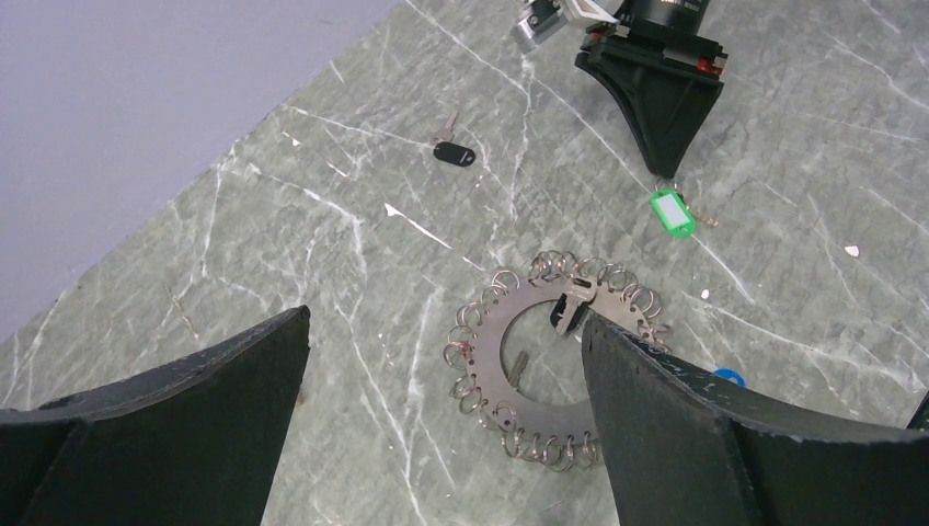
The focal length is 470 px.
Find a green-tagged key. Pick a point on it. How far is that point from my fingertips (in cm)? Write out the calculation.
Where the fingertips would meet: pixel (443, 321), depth ≈ 14.9 cm
Green-tagged key: pixel (675, 216), depth ≈ 38.8 cm
Ahead = object depth - fingertip depth = 38.8 - 14.9 = 23.9 cm
Right of the fingertips ≈ 18.1 cm
Down from the fingertips ≈ -5.8 cm
Distance = √(ahead² + right² + down²) = √(23.9² + 18.1² + (-5.8)²) = 30.5 cm
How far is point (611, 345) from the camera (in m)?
0.12
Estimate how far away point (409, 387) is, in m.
0.38
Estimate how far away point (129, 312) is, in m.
0.52
